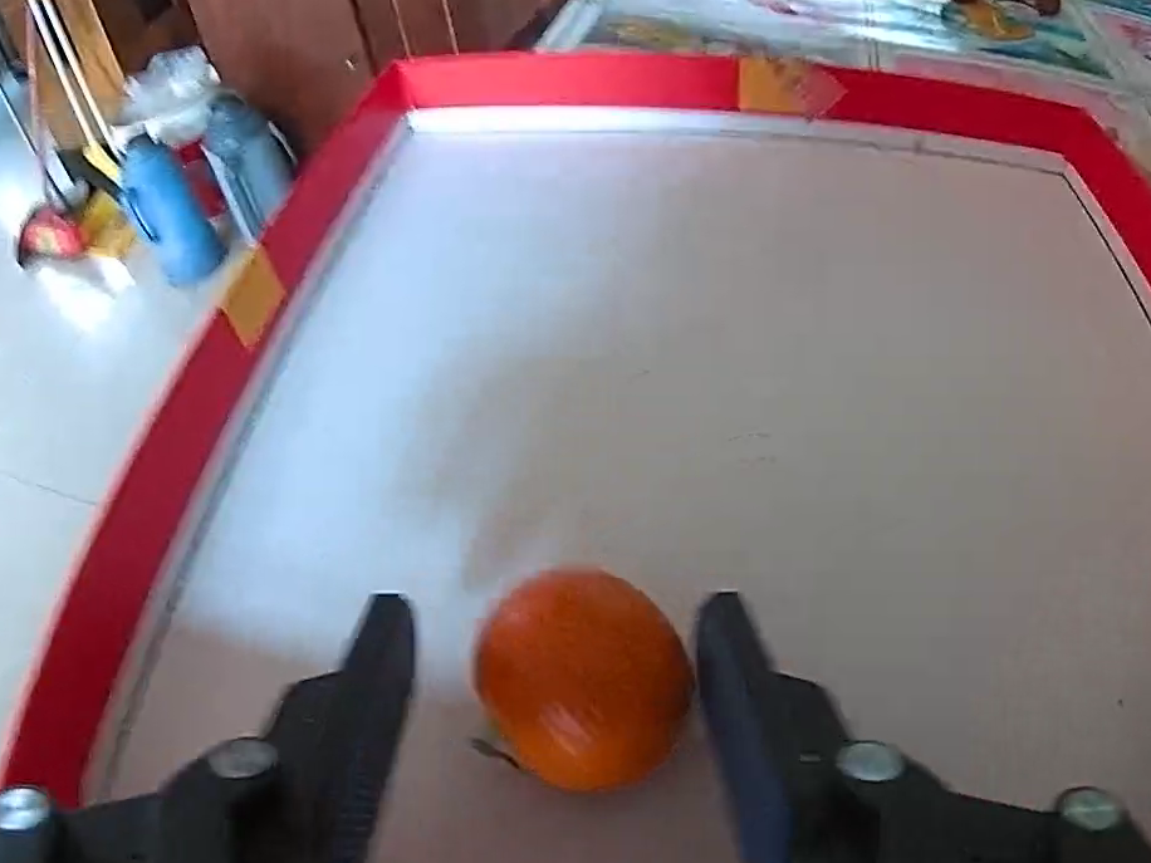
(1) I'm curious how wide the orange is. I need it in centimeters. No need to be exact. Digits only.
Solution: 3
(2) From where this photo was taken, how far away is the orange (centimeters)? No need to be exact. Digits only.
Solution: 10
